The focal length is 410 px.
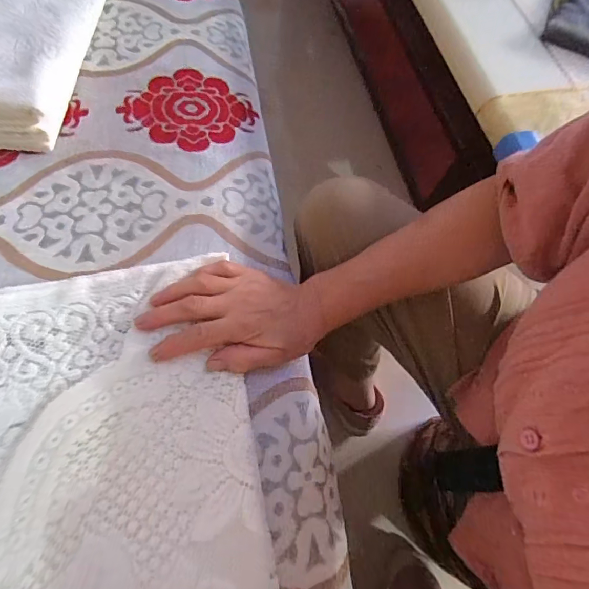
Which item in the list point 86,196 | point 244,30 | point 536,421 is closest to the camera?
point 536,421

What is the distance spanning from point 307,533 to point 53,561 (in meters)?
0.191

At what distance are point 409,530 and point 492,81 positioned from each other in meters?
0.712

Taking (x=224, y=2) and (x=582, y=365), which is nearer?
(x=582, y=365)

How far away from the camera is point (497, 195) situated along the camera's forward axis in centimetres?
35.1

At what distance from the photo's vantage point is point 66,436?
34.4cm

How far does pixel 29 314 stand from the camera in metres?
0.377

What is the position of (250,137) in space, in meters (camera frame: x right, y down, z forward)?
(-0.060, -0.212, 0.514)

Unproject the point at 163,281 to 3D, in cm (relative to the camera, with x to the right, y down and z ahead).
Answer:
(-13.3, -1.7, 40.3)

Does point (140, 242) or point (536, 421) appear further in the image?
point (140, 242)

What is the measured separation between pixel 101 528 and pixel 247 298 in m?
0.210

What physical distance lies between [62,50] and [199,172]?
0.709 ft

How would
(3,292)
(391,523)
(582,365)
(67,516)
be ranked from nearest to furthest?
(582,365) → (67,516) → (3,292) → (391,523)

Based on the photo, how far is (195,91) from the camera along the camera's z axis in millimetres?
511

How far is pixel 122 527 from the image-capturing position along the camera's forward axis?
1.077ft

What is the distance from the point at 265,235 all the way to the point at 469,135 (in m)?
0.351

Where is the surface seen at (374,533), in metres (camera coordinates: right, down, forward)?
(0.130, 0.391, 0.762)

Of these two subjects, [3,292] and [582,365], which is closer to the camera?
[582,365]

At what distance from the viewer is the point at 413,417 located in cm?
79.0

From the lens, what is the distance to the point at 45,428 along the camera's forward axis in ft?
1.135

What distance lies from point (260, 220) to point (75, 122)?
26.2 centimetres

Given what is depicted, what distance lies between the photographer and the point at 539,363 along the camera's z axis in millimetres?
282

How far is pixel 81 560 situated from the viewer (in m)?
0.320
